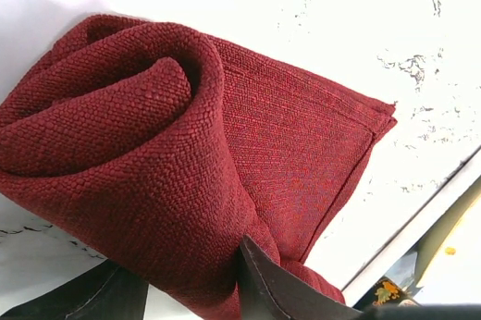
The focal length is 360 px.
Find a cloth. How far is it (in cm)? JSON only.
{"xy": [164, 141], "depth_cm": 8.6}
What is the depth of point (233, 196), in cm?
12.5
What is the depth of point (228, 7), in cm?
10.9
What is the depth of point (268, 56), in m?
0.129
